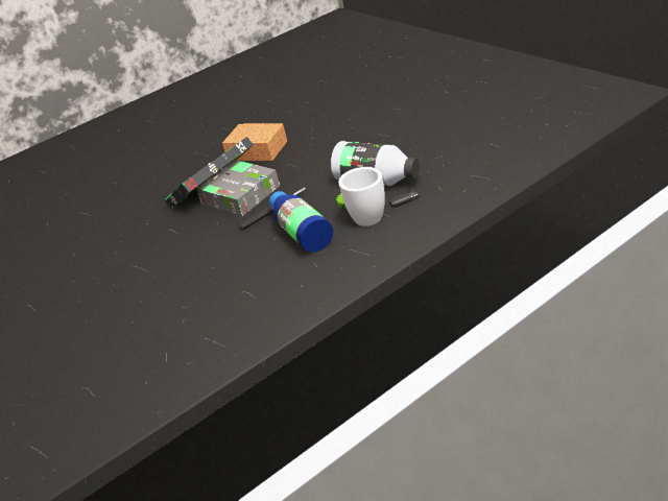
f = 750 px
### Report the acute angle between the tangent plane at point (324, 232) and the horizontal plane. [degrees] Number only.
90

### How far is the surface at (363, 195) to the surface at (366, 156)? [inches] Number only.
4.5

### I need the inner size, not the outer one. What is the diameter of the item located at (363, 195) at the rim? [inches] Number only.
2.1

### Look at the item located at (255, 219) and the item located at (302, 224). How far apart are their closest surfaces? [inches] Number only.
0.5

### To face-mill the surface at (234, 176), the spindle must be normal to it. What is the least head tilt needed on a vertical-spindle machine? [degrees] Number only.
0

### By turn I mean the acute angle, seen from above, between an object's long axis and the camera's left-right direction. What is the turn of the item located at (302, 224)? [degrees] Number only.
61

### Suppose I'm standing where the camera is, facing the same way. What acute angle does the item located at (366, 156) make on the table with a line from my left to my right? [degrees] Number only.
28

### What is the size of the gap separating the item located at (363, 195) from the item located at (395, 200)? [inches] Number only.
0.6

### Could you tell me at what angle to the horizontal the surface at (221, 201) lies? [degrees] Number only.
89

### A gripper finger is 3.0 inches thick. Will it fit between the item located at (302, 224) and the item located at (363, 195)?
No

